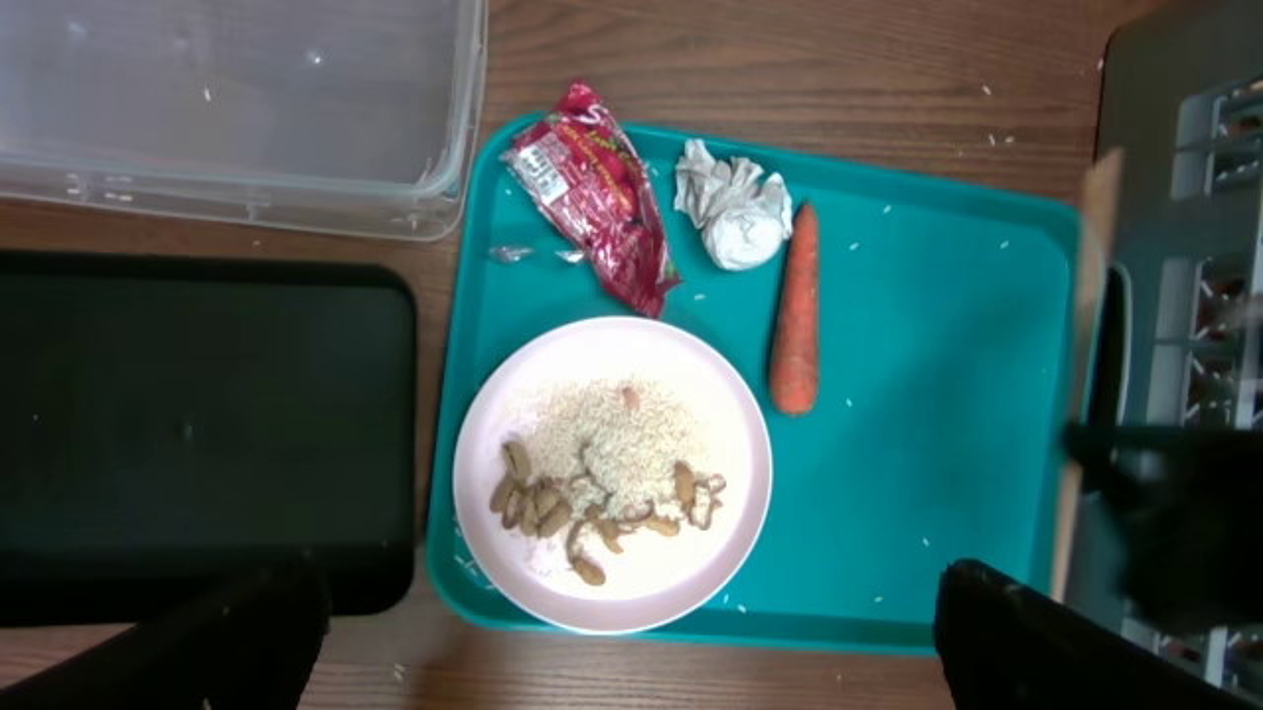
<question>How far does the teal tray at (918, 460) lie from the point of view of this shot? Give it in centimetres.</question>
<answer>42 centimetres.</answer>
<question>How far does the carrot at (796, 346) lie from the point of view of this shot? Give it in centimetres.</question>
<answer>38 centimetres.</answer>
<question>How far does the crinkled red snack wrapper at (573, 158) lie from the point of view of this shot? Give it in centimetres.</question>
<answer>37 centimetres.</answer>
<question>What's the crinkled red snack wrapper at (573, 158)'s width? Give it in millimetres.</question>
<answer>57 millimetres.</answer>
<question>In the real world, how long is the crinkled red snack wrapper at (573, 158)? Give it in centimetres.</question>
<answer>12 centimetres.</answer>
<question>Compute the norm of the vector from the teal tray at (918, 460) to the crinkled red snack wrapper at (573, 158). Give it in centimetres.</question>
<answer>29 centimetres.</answer>
